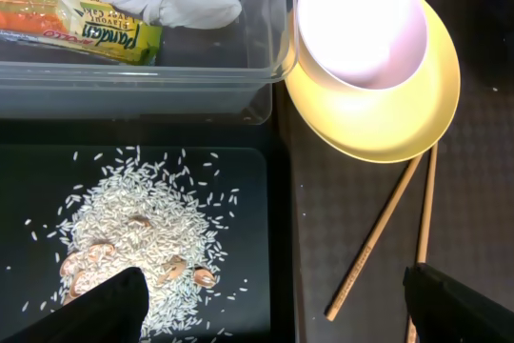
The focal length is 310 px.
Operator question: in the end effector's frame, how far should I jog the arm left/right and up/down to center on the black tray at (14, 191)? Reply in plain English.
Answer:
In the gripper frame, pointing the fingers straight at the black tray at (14, 191) calls for a shift of 19.0 cm left and 3.9 cm down.
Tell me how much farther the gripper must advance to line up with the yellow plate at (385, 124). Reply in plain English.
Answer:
It's 21.8 cm.
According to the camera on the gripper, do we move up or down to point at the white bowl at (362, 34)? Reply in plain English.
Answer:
Go up to aim at the white bowl at (362, 34).
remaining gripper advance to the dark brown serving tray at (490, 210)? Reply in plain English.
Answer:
The dark brown serving tray at (490, 210): 20.3 cm.
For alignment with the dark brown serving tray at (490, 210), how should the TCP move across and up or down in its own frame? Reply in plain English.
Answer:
The alignment correction needed for the dark brown serving tray at (490, 210) in the tool frame is 22.9 cm right and 10.6 cm down.
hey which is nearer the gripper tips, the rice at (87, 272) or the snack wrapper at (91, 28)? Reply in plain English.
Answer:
The rice is the closer one.
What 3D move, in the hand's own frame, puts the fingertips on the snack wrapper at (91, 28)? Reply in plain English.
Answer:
Measured from the fingertips in the gripper's own frame, the snack wrapper at (91, 28) lies 14.0 cm left, 6.8 cm up and 18.9 cm forward.
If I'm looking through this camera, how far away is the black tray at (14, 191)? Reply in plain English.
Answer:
It's 22.4 cm away.
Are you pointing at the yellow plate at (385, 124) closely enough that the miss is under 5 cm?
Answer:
no
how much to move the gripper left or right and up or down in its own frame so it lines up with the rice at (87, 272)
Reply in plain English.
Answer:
In gripper coordinates, pointing the fingers straight at the rice at (87, 272) calls for a shift of 13.7 cm left and 9.3 cm down.
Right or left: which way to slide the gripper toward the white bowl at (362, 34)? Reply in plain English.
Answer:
Should be right.
